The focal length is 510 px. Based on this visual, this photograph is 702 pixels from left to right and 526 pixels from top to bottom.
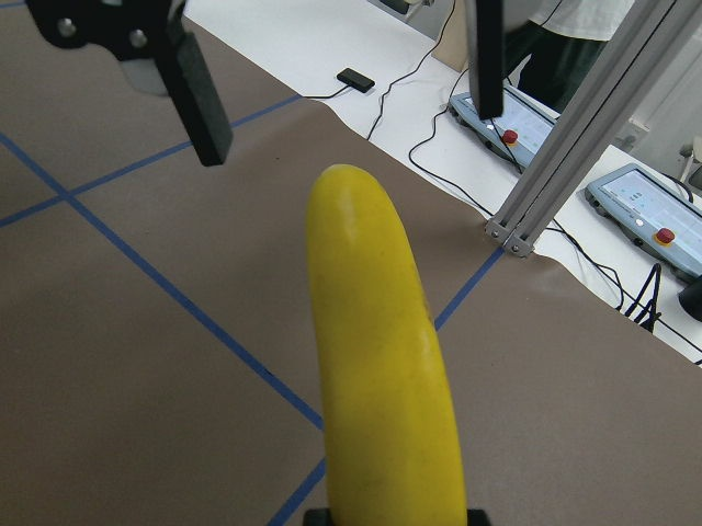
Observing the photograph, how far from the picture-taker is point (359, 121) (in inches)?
39.71

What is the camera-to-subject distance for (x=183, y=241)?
558mm

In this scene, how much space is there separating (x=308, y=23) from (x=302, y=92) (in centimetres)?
31.8

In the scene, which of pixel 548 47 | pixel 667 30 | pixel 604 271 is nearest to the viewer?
pixel 667 30

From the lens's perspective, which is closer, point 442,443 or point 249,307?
point 442,443

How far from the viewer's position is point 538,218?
64.7 centimetres

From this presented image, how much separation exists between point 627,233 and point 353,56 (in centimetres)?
70.9

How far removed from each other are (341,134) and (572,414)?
497 mm

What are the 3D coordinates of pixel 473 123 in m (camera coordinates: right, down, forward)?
(0.258, -0.292, 1.069)

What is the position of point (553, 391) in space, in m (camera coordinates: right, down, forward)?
(0.222, 0.143, 0.555)

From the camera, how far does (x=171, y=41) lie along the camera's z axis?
0.153 metres

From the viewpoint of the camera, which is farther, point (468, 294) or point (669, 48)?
point (468, 294)

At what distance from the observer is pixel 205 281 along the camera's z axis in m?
0.532

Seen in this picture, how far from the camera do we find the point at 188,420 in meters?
0.433

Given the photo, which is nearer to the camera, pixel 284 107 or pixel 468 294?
pixel 468 294

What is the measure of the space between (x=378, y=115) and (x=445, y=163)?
17.5cm

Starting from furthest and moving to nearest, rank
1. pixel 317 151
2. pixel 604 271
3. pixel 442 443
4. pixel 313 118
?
pixel 604 271
pixel 313 118
pixel 317 151
pixel 442 443

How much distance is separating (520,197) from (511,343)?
0.619ft

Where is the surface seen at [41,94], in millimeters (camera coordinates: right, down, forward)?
(-404, -217, 657)

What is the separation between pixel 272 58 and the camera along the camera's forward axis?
3.544 ft

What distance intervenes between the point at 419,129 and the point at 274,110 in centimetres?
37.8

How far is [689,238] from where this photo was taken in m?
0.984

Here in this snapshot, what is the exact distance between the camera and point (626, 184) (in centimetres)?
106.2
